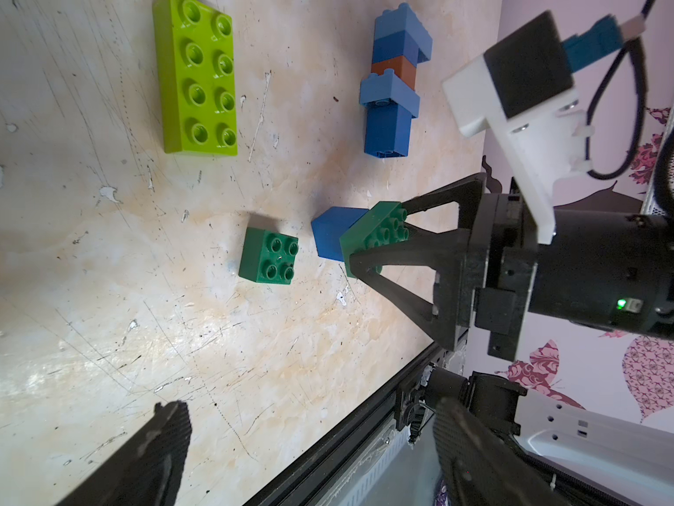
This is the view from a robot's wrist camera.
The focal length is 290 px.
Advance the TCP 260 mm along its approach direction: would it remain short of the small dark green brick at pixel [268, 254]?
No
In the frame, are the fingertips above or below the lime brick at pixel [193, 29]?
Below
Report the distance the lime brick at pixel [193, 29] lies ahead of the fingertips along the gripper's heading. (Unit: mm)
100 mm
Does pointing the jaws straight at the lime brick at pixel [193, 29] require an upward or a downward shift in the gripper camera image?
Up
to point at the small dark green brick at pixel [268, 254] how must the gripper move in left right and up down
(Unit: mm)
Left by 25 mm, up by 3 mm
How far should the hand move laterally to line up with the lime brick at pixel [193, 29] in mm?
Left by 53 mm
